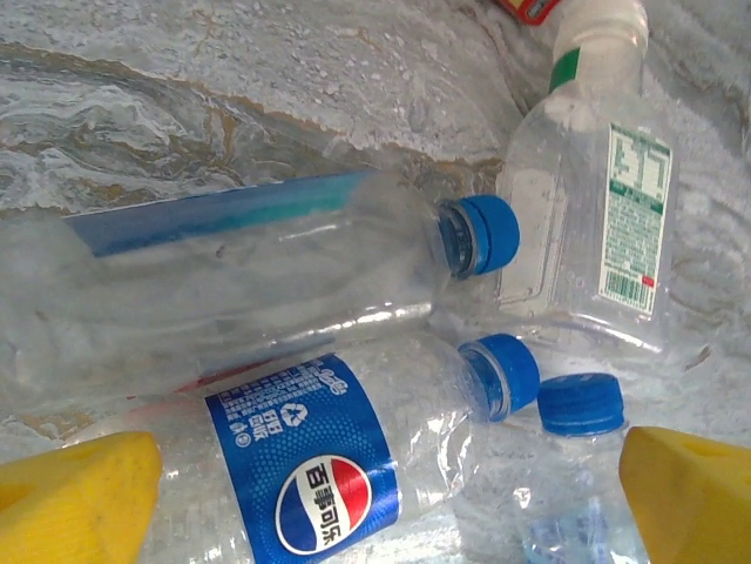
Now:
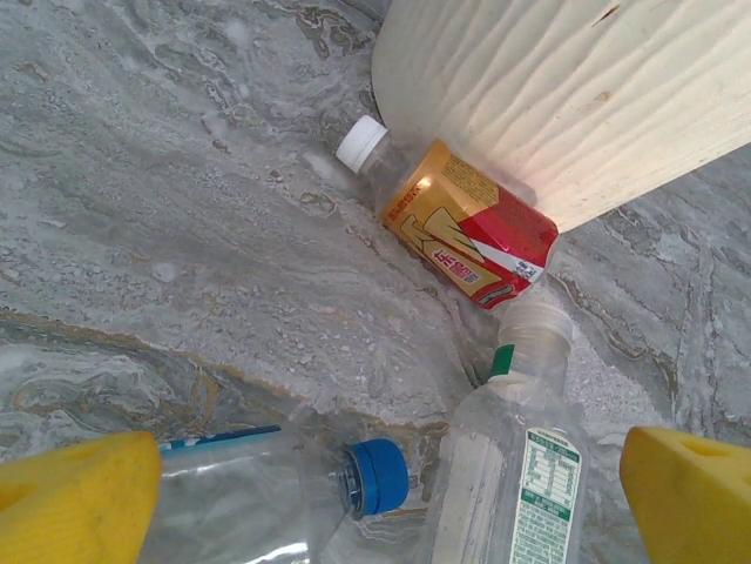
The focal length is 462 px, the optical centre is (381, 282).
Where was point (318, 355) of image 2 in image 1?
[346, 84]
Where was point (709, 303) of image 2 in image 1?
out of view
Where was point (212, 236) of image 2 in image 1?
out of view
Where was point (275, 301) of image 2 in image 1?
[283, 21]
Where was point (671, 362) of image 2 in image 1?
[742, 97]
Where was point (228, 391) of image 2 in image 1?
[247, 126]
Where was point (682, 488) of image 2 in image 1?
on the gripper
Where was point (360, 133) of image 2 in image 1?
out of view
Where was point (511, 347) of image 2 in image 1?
[575, 51]
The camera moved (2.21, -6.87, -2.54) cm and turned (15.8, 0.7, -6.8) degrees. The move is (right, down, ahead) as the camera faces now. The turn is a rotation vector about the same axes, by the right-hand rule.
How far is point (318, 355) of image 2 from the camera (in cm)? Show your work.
Match in image 1: (346, 84)
Lens distortion: small
Corrected for the turn = (346, 84) rotated by (-15.8, -0.7, 6.8) degrees = (358, 219)
Parallax in y = 219 − 355 = -136 px
Pixels from centre = 219 − 282 = -63 px
Depth = (focal length × move down − pixels from centre × move ahead) ÷ parallax = (462 × (-6.87) − (-63) × (-2.54)) ÷ (-136) = (-3173.94 − 160.02) ÷ (-136) = -3333.96 ÷ (-136) = 24.5 cm
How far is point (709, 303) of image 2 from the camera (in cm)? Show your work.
Match in image 1: out of view, so can't triangulate
Depth by eye ≈ 39.7 cm
